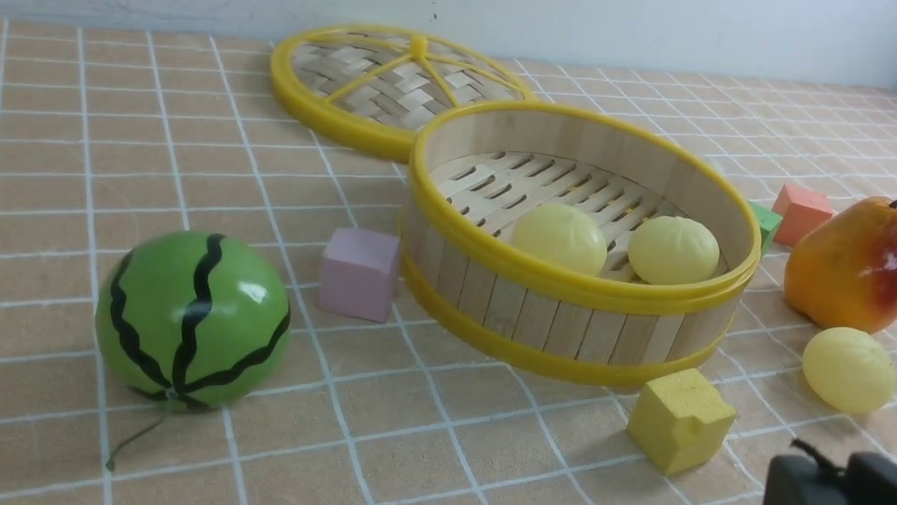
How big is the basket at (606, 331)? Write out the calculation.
Physical size ≈ 19.2 cm
Opposite edges: (412, 193), (738, 299)
Size in the image = √((738 - 412)² + (299 - 193)²) = 343 px
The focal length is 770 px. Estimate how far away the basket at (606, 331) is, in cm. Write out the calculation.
Distance = focal length · physical size / size in the image = 770 · 19.2 / 343 = 43.1 cm
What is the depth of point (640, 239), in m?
0.474
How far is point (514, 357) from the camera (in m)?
0.424
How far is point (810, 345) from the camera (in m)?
0.475
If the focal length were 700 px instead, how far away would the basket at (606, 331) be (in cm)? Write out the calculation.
Distance = focal length · physical size / size in the image = 700 · 19.2 / 343 = 39.2 cm
